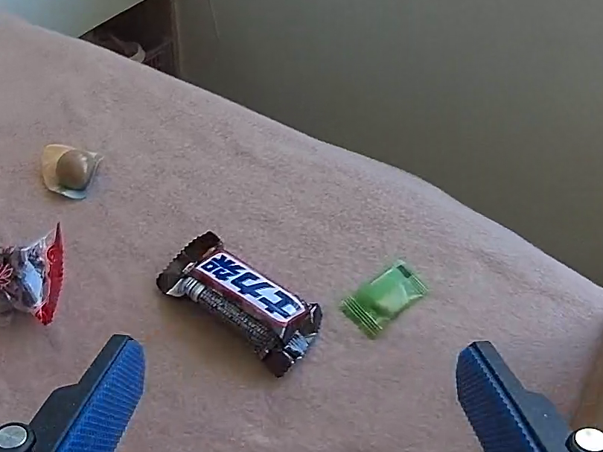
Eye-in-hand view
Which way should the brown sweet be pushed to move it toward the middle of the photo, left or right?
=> right
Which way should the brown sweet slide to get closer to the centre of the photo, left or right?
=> right
